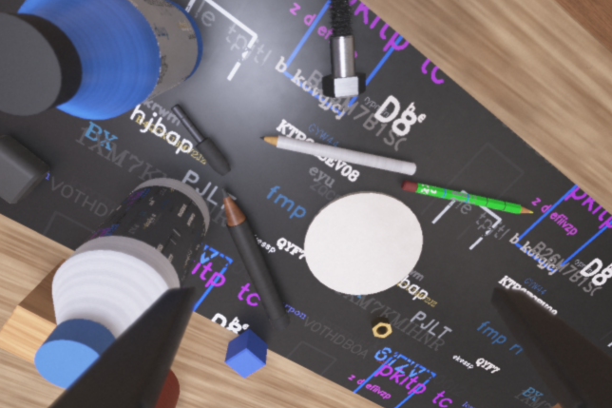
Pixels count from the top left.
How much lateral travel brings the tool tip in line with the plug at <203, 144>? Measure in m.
0.081 left
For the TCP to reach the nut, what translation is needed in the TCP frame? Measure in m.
0.061 right / 0.191 down / 0.189 forward
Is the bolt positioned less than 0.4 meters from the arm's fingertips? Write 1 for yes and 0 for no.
1
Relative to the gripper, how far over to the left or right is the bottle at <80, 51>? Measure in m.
0.087 left
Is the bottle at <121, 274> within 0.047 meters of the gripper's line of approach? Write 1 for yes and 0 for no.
0
